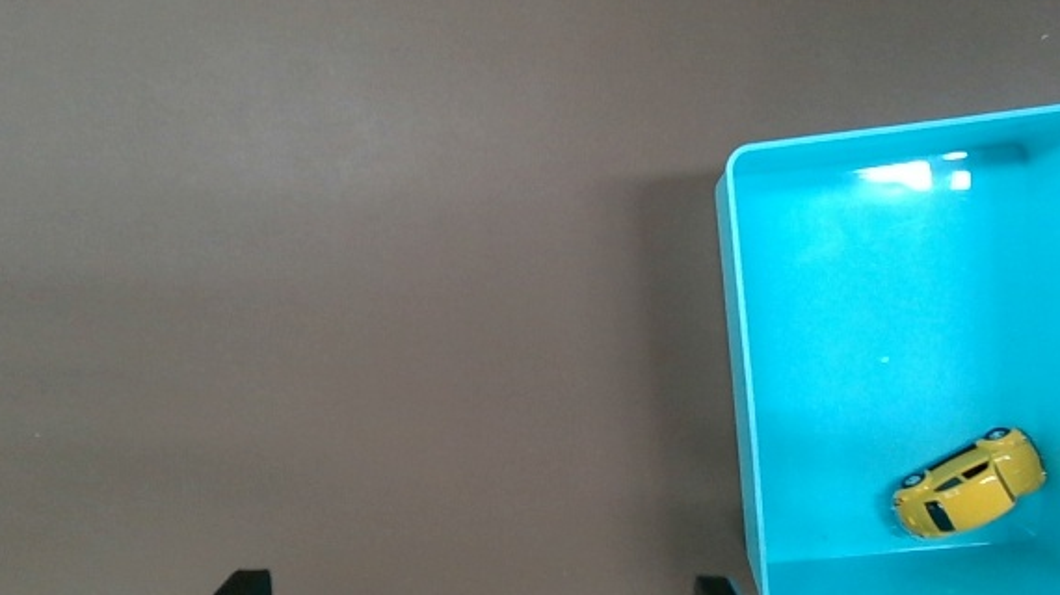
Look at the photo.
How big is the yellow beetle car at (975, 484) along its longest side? 10.6 centimeters
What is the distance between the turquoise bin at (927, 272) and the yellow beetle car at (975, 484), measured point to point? 15.3 centimeters
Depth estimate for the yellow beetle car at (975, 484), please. 49.9 centimeters
